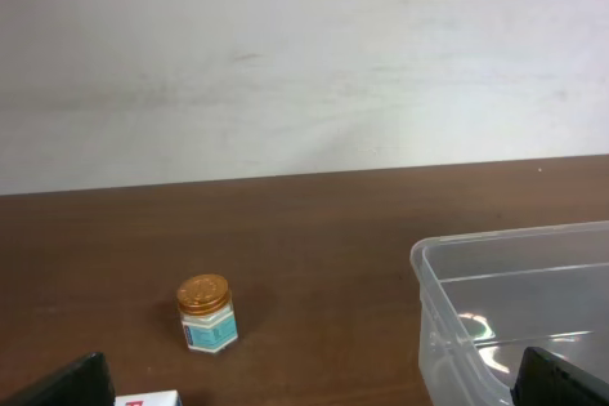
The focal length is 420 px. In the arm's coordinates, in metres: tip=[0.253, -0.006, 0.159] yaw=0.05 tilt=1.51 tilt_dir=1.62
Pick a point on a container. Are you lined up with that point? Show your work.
Container: at (204, 294)
Where the gripper would land if lowered straight down: below the picture
Error right in the picture ~ -0.087 m
Error up in the picture ~ 0.176 m
Picture right, in the arm's axes = (cos(yaw), sin(yaw)) = (cos(0.05), sin(0.05)) = (0.999, 0.050)
Picture up, in the arm's axes = (-sin(yaw), cos(yaw)) = (-0.050, 0.999)
Move = error right * picture right + error up * picture up = -0.087 * (0.999, 0.050) + 0.176 * (-0.050, 0.999) = (-0.096, 0.171) m
New position = tip + move = (0.253, -0.006) + (-0.096, 0.171) = (0.157, 0.165) m
Distance to move = sqrt((-0.096)**2 + 0.171**2) = 0.196 m
Lined up (within 0.02 m)? 0.196 >= 0.02, so no
